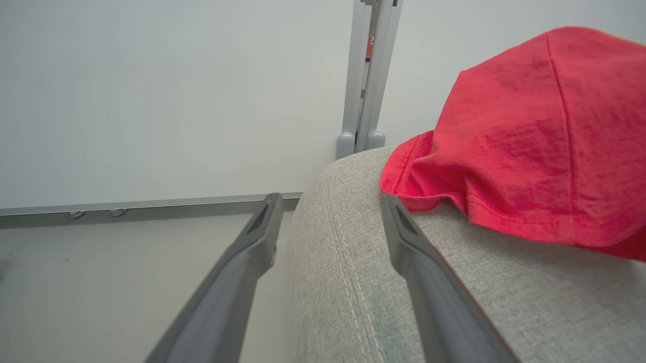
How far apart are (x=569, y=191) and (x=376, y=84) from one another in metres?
0.412

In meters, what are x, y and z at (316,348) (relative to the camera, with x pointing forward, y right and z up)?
(0.151, -0.003, -0.104)

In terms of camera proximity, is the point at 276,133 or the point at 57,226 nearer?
the point at 276,133

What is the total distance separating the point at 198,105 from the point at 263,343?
0.431m

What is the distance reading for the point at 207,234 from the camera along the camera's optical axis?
0.582m

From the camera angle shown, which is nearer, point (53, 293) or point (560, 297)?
point (560, 297)

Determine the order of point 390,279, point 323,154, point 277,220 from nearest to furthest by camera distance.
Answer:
1. point 277,220
2. point 390,279
3. point 323,154

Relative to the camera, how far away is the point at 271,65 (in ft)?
1.423

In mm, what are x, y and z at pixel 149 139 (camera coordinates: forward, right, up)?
(474, -334, 79)

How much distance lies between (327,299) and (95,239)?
2.173 feet

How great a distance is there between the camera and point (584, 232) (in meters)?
0.113

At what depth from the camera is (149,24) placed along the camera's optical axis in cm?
37.1

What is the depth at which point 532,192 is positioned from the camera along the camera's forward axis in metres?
0.133

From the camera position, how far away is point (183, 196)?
1.848 feet

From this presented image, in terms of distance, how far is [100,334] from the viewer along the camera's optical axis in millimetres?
401

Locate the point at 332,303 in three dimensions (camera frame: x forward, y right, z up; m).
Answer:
(0.157, 0.006, -0.078)

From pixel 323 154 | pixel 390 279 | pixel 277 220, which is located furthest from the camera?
pixel 323 154

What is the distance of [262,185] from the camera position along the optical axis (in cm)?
58.0

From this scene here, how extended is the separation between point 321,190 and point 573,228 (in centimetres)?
17.5

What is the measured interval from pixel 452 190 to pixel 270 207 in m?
0.127

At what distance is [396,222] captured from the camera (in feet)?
0.301

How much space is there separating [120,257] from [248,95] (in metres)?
0.445

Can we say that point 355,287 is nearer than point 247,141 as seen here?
Yes
